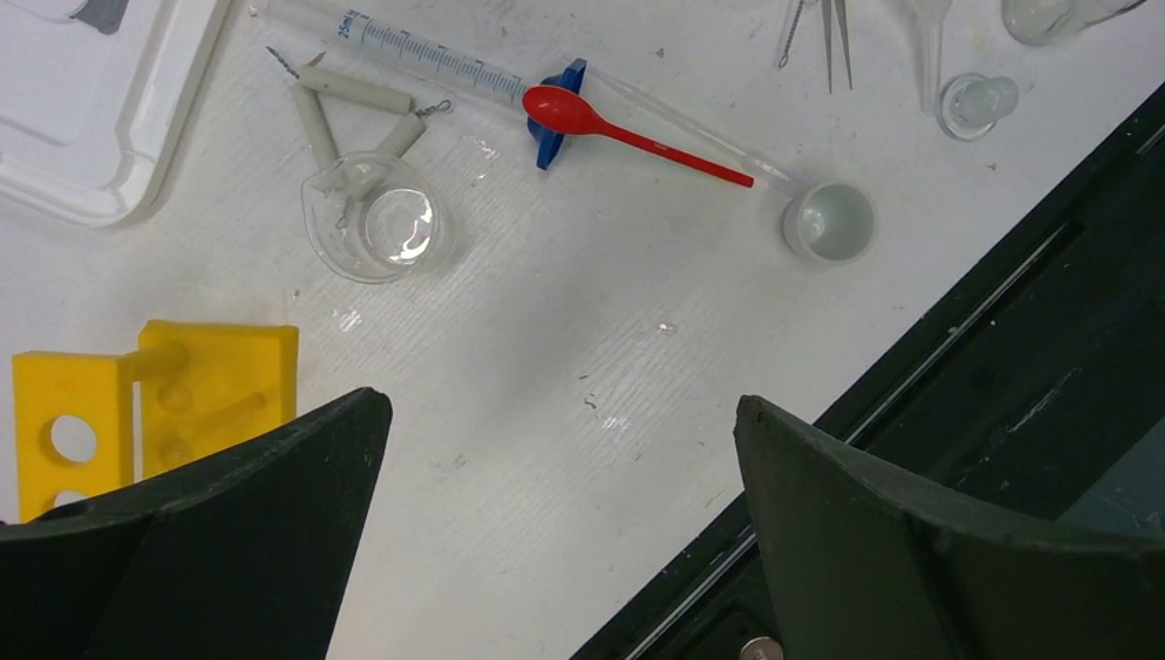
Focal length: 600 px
narrower than 29 millimeters, the small white cup located at (831, 216)?
=> no
How far is the small white cup located at (831, 216) to the white lid located at (99, 88) in mm?
=> Estimated: 397 millimeters.
